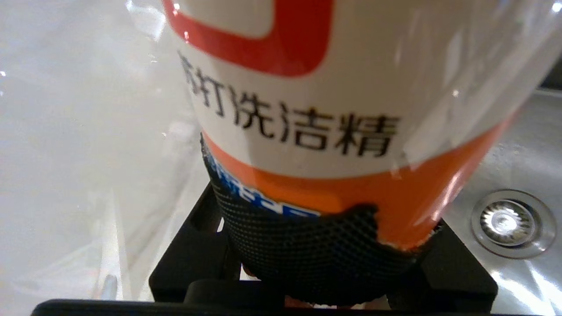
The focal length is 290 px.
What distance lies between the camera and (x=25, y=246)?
13.78 inches

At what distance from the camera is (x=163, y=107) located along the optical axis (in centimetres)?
36.2

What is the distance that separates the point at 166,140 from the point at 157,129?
18 mm

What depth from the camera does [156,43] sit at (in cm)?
33.2

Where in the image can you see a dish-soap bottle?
[333, 109]

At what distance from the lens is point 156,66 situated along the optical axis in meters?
0.34

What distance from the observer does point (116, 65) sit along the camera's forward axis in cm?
32.7

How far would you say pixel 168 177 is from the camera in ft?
1.29

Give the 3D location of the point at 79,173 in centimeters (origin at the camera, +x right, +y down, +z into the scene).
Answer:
(-25.1, 1.5, 35.0)

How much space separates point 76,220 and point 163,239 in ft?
0.37

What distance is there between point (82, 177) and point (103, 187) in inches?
1.05

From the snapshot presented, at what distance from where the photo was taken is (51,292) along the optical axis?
38.3 cm

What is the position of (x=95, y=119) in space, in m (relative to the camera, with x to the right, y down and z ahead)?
(-0.224, -0.051, 0.338)

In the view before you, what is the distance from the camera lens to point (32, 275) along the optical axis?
0.37 metres

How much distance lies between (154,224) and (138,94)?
184 millimetres
